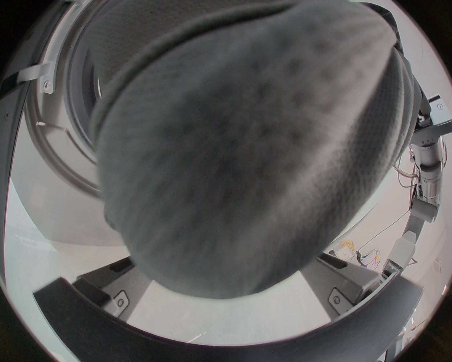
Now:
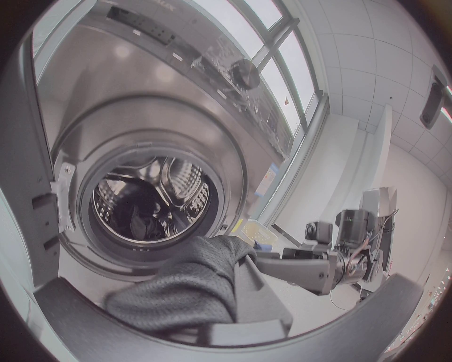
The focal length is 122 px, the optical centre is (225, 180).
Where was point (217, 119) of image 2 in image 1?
out of view
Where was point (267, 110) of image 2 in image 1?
out of view
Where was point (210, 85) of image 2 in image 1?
out of view
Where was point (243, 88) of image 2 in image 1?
out of view
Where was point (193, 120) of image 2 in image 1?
out of view
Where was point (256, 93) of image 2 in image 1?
out of view
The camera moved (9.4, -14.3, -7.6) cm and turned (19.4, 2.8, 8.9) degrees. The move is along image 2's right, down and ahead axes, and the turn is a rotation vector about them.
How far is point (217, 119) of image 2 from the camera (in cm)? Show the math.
Match in image 1: out of view, so can't triangulate
Estimated depth ≈ 20.0 cm
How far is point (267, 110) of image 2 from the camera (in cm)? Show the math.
Match in image 1: out of view, so can't triangulate
Estimated depth ≈ 24.6 cm
